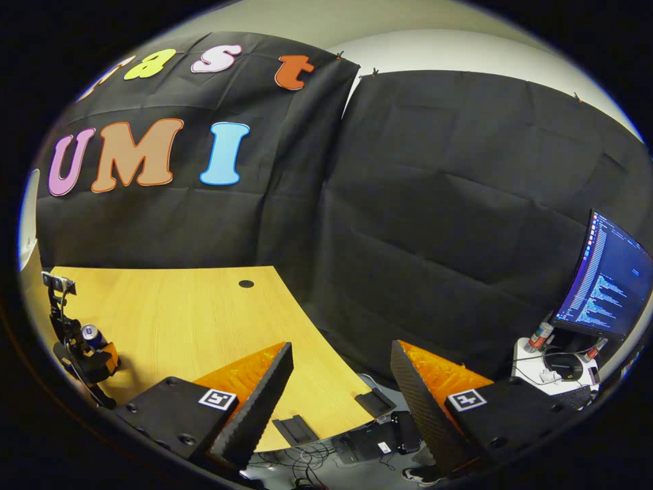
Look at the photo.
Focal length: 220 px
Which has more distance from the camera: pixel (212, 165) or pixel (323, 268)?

Pixel (323, 268)

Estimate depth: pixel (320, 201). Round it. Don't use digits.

One hundred four centimetres

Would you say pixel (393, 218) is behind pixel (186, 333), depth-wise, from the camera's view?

Yep

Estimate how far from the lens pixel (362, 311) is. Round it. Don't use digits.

Ninety-two centimetres

